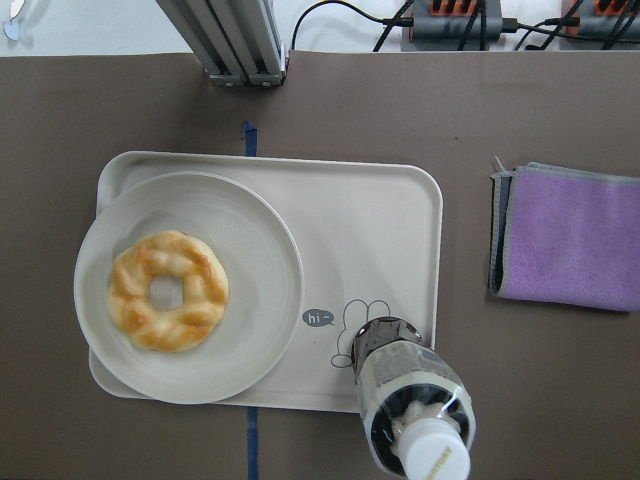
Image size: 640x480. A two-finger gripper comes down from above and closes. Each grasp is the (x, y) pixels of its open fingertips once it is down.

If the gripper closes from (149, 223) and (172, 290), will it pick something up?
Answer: Yes

